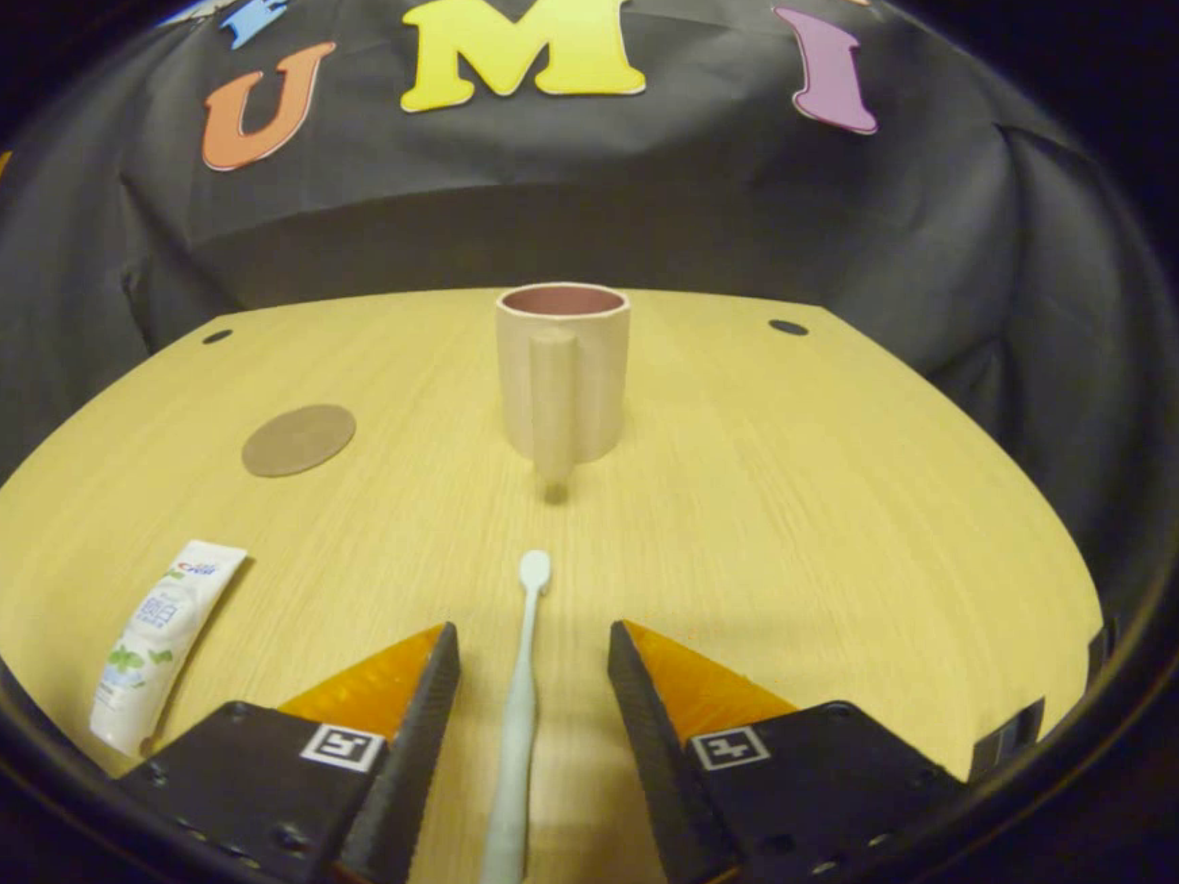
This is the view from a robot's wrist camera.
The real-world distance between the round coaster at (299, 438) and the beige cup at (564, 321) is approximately 0.22 meters.
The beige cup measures 0.07 meters across.
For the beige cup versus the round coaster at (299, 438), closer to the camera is the beige cup.
